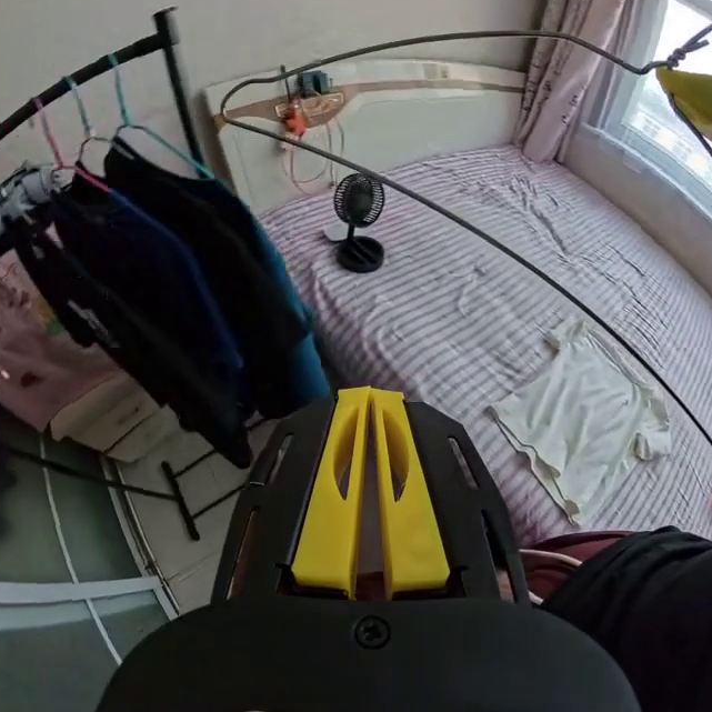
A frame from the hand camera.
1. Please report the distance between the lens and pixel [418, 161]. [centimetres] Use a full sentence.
The z-distance from the camera to pixel [418, 161] is 172.0 cm.
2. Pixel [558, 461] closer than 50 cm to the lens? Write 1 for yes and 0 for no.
0
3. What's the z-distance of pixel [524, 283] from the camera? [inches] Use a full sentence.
Along the camera's viewing axis, pixel [524, 283] is 49.2 in out.
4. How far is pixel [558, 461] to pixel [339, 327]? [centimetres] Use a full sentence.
As the crow flies, pixel [558, 461] to pixel [339, 327] is 89.1 cm.
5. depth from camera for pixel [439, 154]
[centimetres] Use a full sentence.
The estimated depth of pixel [439, 154] from the camera is 177.5 cm.
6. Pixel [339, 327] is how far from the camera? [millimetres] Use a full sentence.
The range from the camera to pixel [339, 327] is 1147 mm.
